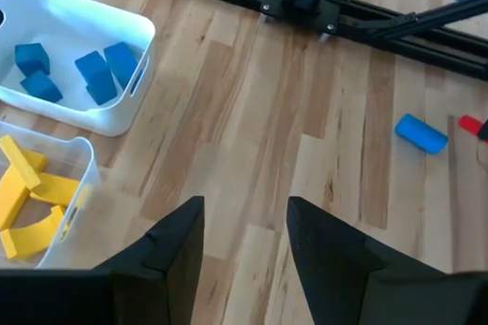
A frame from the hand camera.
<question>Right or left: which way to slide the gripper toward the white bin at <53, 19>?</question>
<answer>Left</answer>
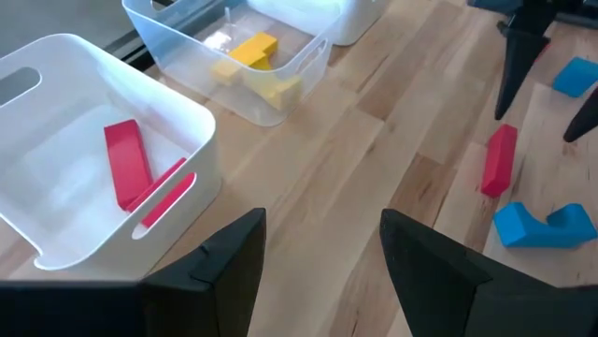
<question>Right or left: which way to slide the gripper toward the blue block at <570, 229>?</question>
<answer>Right</answer>
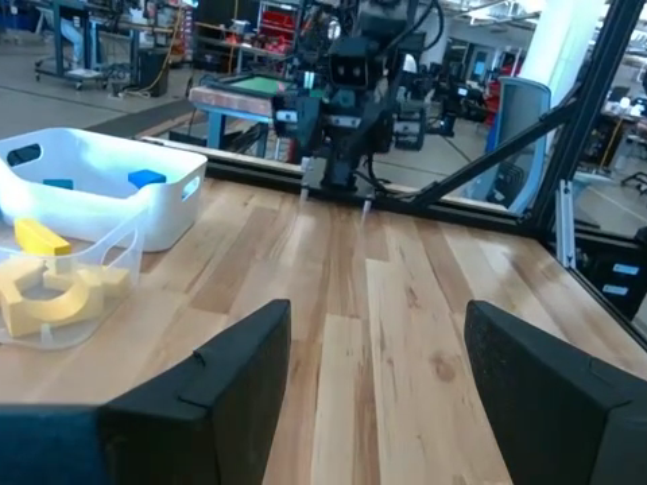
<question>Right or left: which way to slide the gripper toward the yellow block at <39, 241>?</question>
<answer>Left</answer>
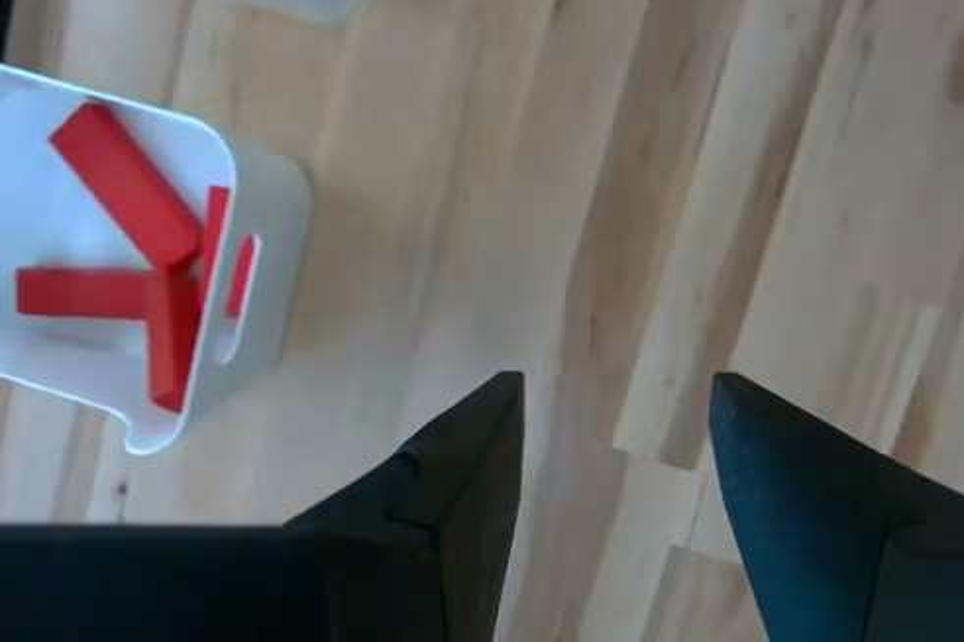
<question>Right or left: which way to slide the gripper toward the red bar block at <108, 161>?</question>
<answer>Left</answer>
